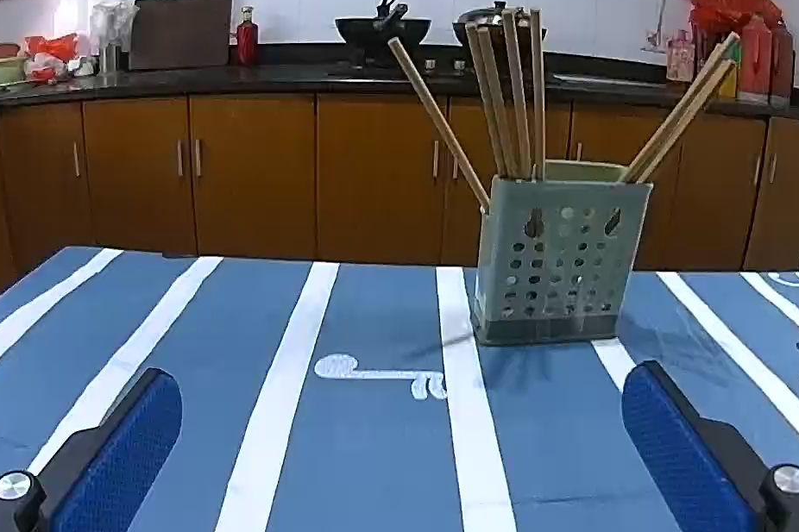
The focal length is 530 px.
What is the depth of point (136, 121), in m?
1.442
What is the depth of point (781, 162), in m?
1.605
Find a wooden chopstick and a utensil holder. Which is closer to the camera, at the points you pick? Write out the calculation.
Wooden chopstick: at (516, 71), depth: about 32.2 cm
Utensil holder: at (559, 242), depth: about 40.2 cm
Compare the depths: 32.2 < 40.2
Closer: wooden chopstick
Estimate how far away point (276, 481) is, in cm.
27.2
